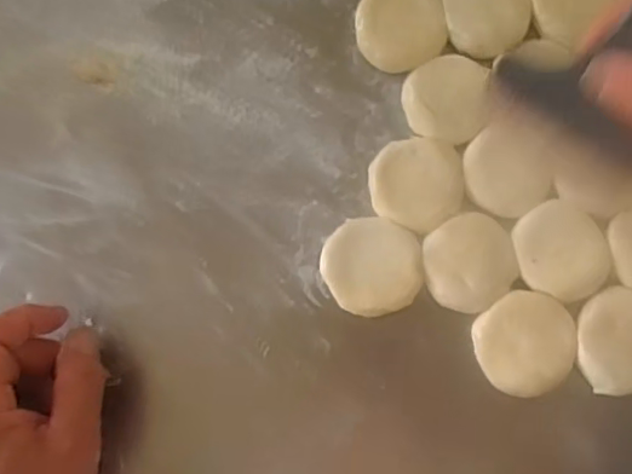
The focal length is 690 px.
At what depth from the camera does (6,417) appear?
1.234ft

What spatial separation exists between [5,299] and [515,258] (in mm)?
311

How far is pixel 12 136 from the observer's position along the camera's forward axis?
0.452m

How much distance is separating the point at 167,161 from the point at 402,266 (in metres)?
0.161

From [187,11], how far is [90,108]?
86 millimetres

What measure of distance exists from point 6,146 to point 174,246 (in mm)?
121

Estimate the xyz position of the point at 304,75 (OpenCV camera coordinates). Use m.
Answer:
(-0.006, -0.105, 0.444)

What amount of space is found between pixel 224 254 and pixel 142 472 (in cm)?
13.5

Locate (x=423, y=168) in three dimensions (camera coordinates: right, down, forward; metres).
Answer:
(0.067, -0.042, 0.415)

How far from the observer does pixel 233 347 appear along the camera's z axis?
0.427 m

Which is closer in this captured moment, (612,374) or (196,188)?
(612,374)

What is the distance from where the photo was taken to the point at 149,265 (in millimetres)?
441

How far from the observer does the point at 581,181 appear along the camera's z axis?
1.341 feet

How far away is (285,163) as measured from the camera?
43.9cm

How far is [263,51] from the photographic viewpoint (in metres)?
0.446

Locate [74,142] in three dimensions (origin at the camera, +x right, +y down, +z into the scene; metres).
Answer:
(-0.147, -0.060, 0.448)

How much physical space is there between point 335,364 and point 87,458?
0.143 metres

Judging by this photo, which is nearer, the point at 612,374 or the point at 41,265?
the point at 612,374

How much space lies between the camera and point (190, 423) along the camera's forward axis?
1.394 feet

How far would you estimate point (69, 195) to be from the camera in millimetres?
447

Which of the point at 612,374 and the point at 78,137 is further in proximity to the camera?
the point at 78,137
